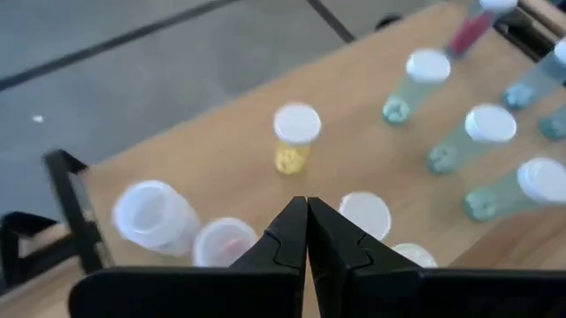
(1) please estimate depth for the yellow-pill bottle at (297, 124)
Report lengths in inches. No need to be exact. Tell me briefly.
Solution: Looks like 6 in.
(2) Check whether the width of the yellow-pill bottle at (297, 124) is under 2 in.
Solution: Yes
(3) How much is the distance from the pale teal medicine bottle at (427, 65) to the yellow-pill bottle at (297, 124)? Report lengths in inches. No need to be exact. Answer in a sentence.
Solution: The distance is about 4 in.
